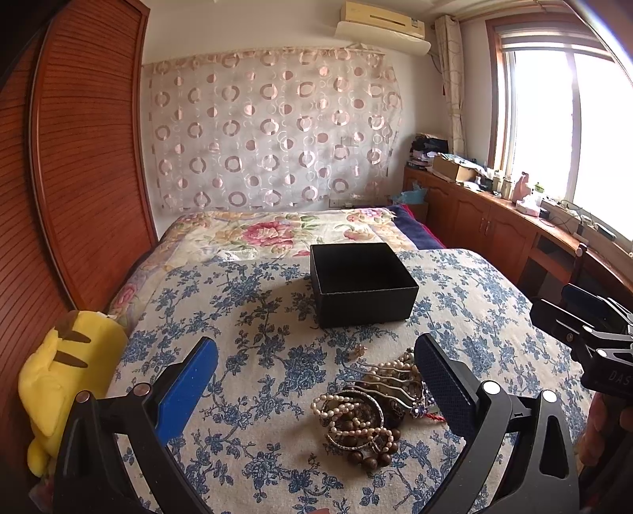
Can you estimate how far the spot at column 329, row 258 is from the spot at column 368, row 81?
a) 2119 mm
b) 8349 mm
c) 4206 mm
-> a) 2119 mm
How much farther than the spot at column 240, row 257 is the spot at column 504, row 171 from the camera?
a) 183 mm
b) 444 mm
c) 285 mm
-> b) 444 mm
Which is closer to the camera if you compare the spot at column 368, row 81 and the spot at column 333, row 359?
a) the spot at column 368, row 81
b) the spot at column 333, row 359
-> b) the spot at column 333, row 359
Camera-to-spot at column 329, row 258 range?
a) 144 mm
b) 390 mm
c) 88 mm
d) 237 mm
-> b) 390 mm
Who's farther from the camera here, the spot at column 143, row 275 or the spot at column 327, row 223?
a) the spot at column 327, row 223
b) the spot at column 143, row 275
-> a) the spot at column 327, row 223
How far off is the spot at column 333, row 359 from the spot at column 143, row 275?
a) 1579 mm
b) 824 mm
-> b) 824 mm
